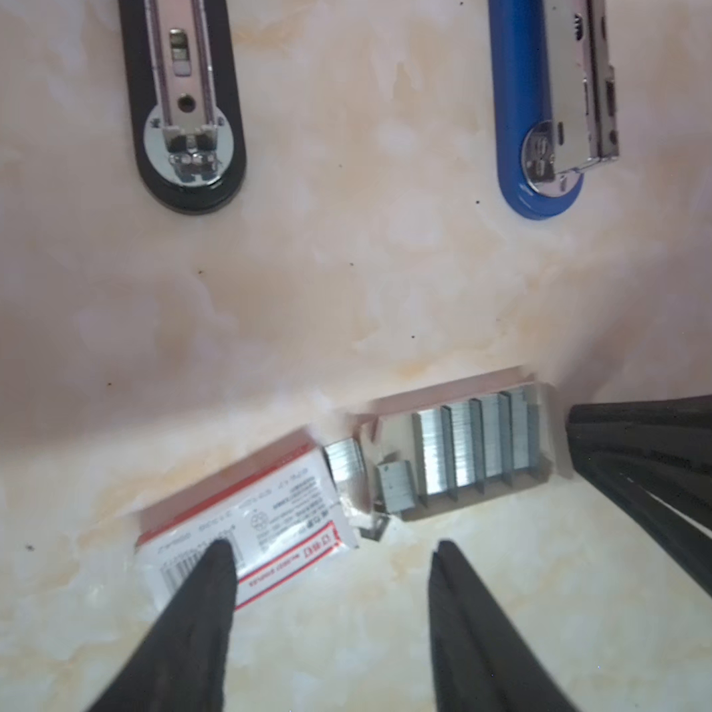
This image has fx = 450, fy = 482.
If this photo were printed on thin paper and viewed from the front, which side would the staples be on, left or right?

right

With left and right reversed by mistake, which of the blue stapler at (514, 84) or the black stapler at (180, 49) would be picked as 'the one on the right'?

the black stapler

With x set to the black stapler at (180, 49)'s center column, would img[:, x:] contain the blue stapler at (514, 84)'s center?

yes

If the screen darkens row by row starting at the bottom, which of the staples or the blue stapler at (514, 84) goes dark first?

the staples

